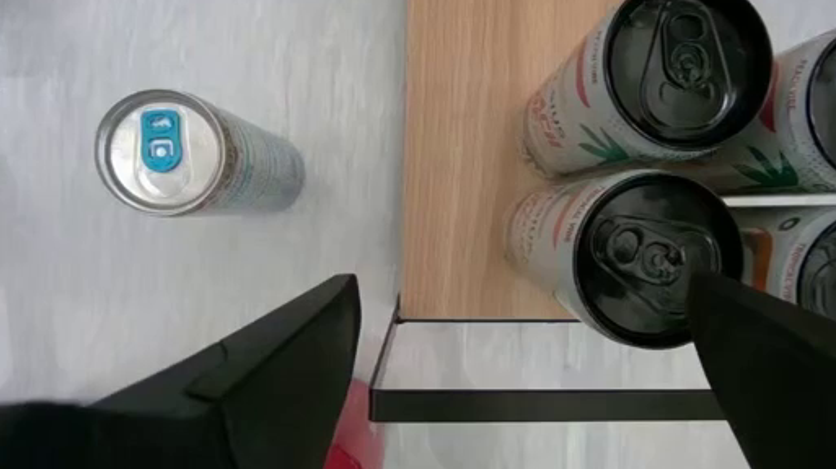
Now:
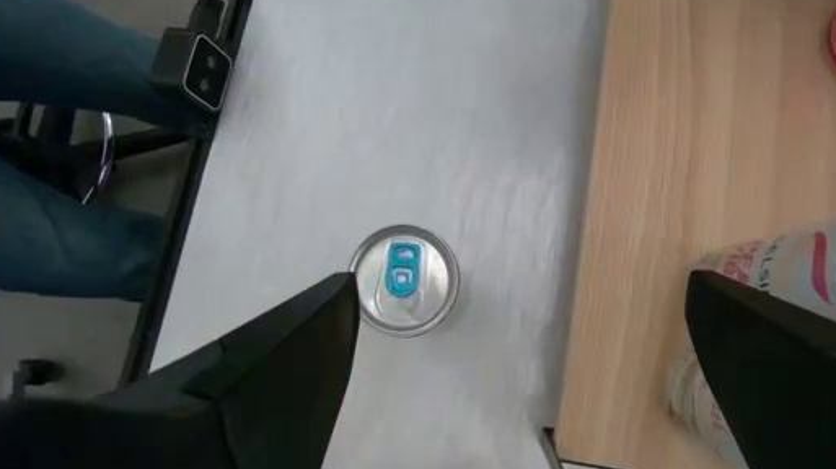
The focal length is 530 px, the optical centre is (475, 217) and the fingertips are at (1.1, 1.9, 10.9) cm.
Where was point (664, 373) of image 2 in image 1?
[500, 222]
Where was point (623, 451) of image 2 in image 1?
[467, 303]
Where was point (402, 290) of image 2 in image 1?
[164, 164]
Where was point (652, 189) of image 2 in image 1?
[474, 30]
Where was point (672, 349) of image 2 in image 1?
[507, 197]
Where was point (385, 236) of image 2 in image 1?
[135, 106]
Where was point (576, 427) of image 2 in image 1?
[418, 288]
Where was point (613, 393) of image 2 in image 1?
[452, 249]
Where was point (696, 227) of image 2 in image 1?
[523, 65]
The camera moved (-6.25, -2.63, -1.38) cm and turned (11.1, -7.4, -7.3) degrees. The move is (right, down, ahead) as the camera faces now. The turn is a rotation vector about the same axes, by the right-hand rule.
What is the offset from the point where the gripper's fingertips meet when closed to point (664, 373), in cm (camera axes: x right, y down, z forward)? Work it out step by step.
Match in image 1: (500, 222)
Lens distortion: small
Corrected for the turn = (500, 222) rotated by (-11.1, 7.4, 7.3) degrees = (563, 335)
Disparity in x = 563 - 664 = -101 px
Pixels from centre = 563 - 475 = 88 px
Depth = (focal length * move right - pixels from centre * move ahead) / disparity = (530 * (-6.25) - 88 * (-1.38)) / (-101) = (-3312.5 - (-121.44)) / (-101) = -3191.06 / (-101) = 31.6 cm
Right of the camera ~ 11.4 cm
Down from the camera ~ 9.4 cm
Offset = (right, down, depth) - fingertips = (11.4, 9.4, 31.6) - (1.1, 1.9, 10.9) = (10.3, 7.5, 20.7) cm
If I closed now, would that point be between the fingertips? no
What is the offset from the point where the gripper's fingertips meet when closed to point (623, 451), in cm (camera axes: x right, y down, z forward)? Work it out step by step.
Match in image 1: (467, 303)
Lens distortion: small
Corrected for the turn = (467, 303) rotated by (-11.1, 7.4, 7.3) degrees = (519, 416)
Disparity in x = 519 - 623 = -104 px
Pixels from centre = 519 - 475 = 44 px
Depth = (focal length * move right - pixels from centre * move ahead) / disparity = (530 * (-6.25) - 44 * (-1.38)) / (-104) = (-3312.5 - (-60.72)) / (-104) = -3251.78 / (-104) = 31.3 cm
Right of the camera ~ 8.8 cm
Down from the camera ~ 13.9 cm
Offset = (right, down, depth) - fingertips = (8.8, 13.9, 31.3) - (1.1, 1.9, 10.9) = (7.7, 12.0, 20.4) cm
If I closed now, would that point be between the fingertips? no
